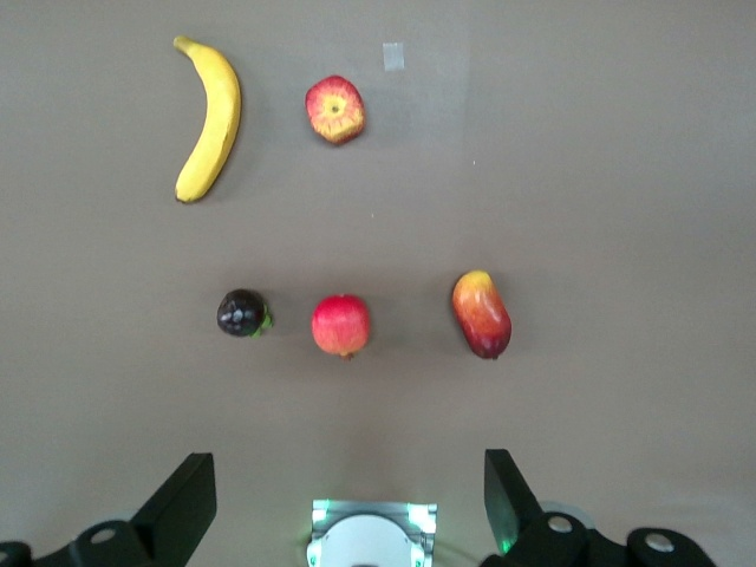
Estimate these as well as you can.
Prompt: lateral offset of the apple @ 336,109 from the gripper fingers (centimetres)?
Response: 4.2 centimeters left

Prompt: From the fingertips, how far forward (along the gripper axis) is the apple @ 336,109 (centimetres)?
Response: approx. 37.3 centimeters

Prompt: Robot, how far up or down in your own frame do you need to shift to line up with the apple @ 336,109 (centimetres)?
Response: 23.3 centimeters up

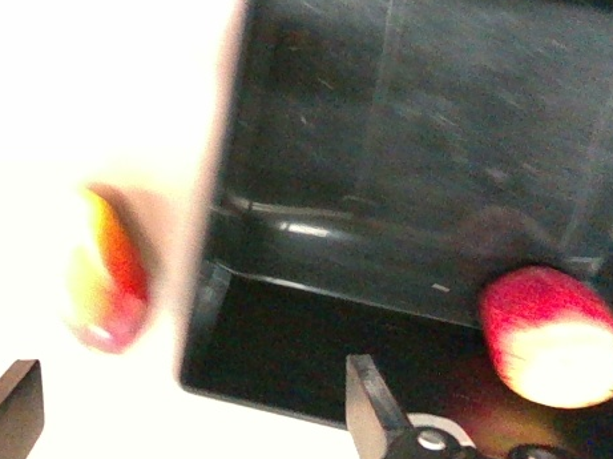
Prompt: lateral offset of the box @ 240,168 from the gripper fingers (centimetres)?
Response: 1.6 centimeters right

Prompt: From the fingertips, how far forward (along the gripper axis) is the box @ 240,168 (centimetres)?
Response: approx. 17.1 centimeters

Prompt: Robot, how far up or down in your own frame do you need to shift to line up with the box @ 240,168 (centimetres)?
Response: 5.1 centimeters up

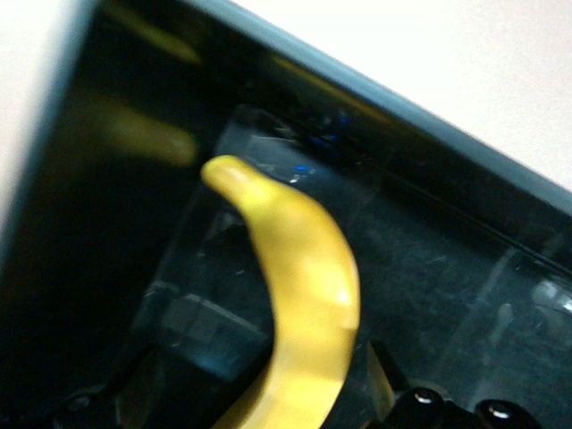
Prompt: lateral offset of the banana @ 299,286 from the gripper fingers (centimetres)?
Response: 1.5 centimeters right

Prompt: Robot, how far up or down in your own frame do you need to shift to line up with the banana @ 299,286 (centimetres)?
Response: 3.7 centimeters up

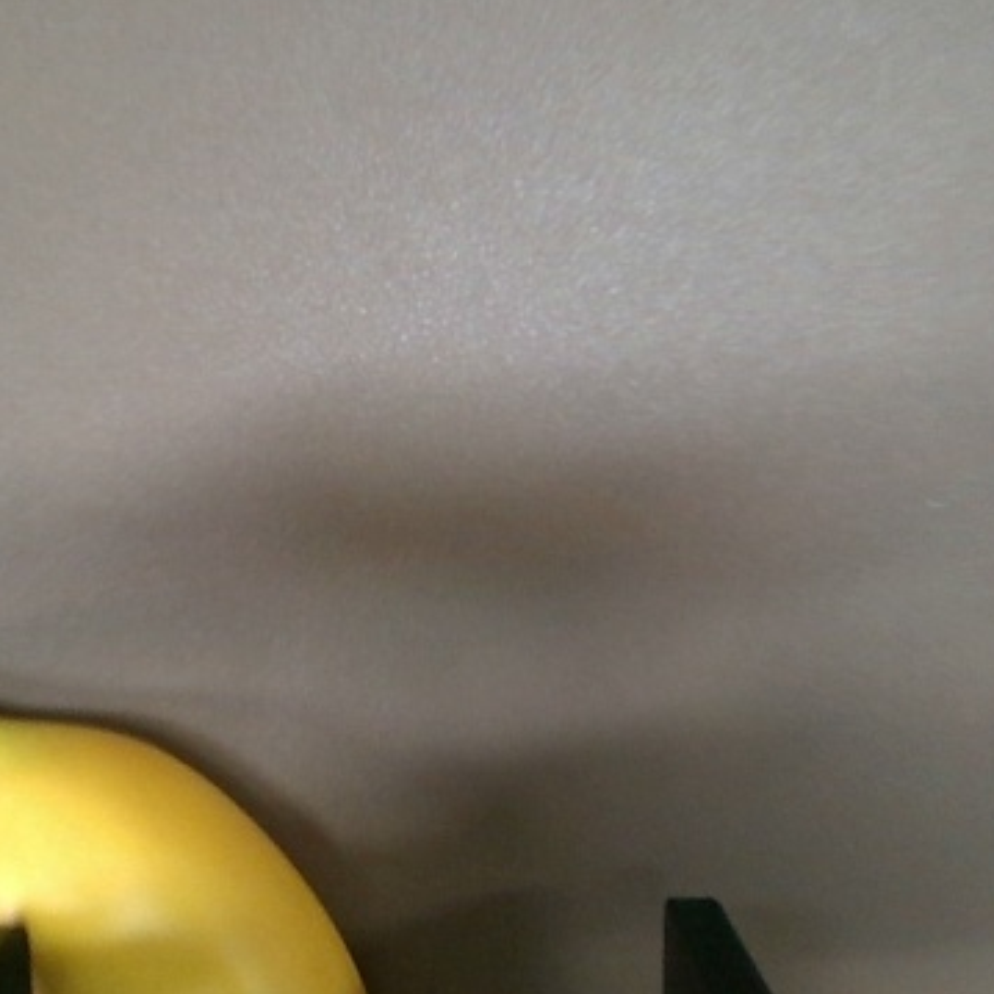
Prompt: lateral offset of the banana @ 178,940 from the gripper fingers (centimetres)?
Response: 2.3 centimeters left

